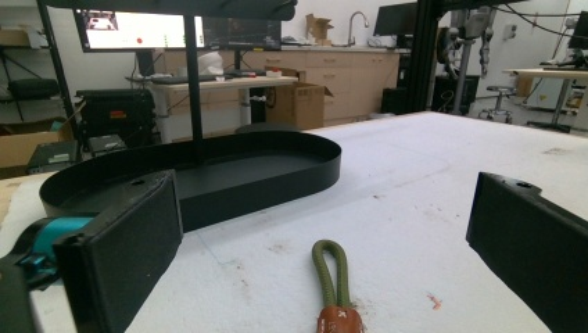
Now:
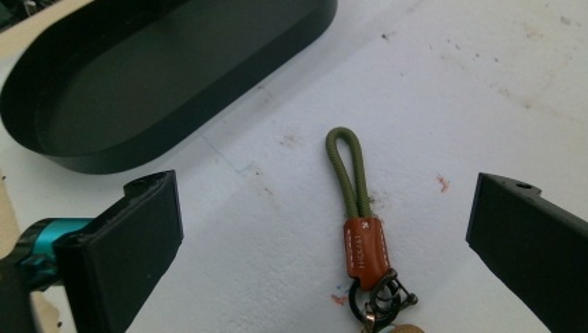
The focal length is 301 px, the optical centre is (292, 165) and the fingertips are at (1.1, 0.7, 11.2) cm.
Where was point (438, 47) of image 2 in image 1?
[423, 207]
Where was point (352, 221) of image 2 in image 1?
[328, 309]
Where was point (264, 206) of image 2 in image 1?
[235, 294]
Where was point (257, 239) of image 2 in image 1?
[215, 324]
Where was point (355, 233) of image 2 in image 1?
[329, 320]
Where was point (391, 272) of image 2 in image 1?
out of view
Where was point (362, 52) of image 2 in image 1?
[356, 202]
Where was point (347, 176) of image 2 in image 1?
[329, 277]
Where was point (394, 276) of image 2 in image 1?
out of view
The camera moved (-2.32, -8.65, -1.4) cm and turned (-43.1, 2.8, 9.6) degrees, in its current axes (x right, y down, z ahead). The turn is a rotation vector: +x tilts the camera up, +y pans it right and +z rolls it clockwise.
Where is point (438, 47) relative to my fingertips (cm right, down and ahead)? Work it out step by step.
Match in image 1: (423, 207)
Lens distortion: small
Without the rotation = (423, 207) rotated by (43.1, -2.8, -9.6) degrees = (418, -74)
Disparity in y = -74 - 47 = -121 px
Pixels from centre = -74 - 165 = -239 px
Depth = (focal length · move down - pixels from centre · move ahead) / disparity = (301 · (-8.65) - (-239) · (-1.4)) / (-121) = (-2603.65 - 334.6) / (-121) = -2938.25 / (-121) = 24.3 cm
Right of the camera = (x - centre x) · depth / focal length = (438 - 292) · 24.3 / 301 = 11.8 cm
Down from the camera = (y - centre y) · depth / focal length = (47 - 165) · 24.3 / 301 = -9.5 cm
From the fingertips = (right, down, depth) - fingertips = (11.8, -9.5, 24.3) - (1.1, 0.7, 11.2) = (10.7, -10.2, 13.1) cm
If I closed now, would that point be between the fingertips? no
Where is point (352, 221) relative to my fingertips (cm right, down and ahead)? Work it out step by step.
Match in image 1: (328, 309)
Lens distortion: small
Without the rotation = (328, 309) rotated by (43.1, -2.8, -9.6) degrees = (314, 64)
Disparity in y = 64 - 221 = -157 px
Pixels from centre = 64 - 165 = -101 px
Depth = (focal length · move down - pixels from centre · move ahead) / disparity = (301 · (-8.65) - (-101) · (-1.4)) / (-157) = (-2603.65 - 141.4) / (-157) = -2745.05 / (-157) = 17.5 cm
Right of the camera = (x - centre x) · depth / focal length = (352 - 292) · 17.5 / 301 = 3.5 cm
Down from the camera = (y - centre y) · depth / focal length = (221 - 165) · 17.5 / 301 = 3.3 cm
From the fingertips = (right, down, depth) - fingertips = (3.5, 3.3, 17.5) - (1.1, 0.7, 11.2) = (2.4, 2.6, 6.3) cm
If I closed now, would that point be between the fingertips? no
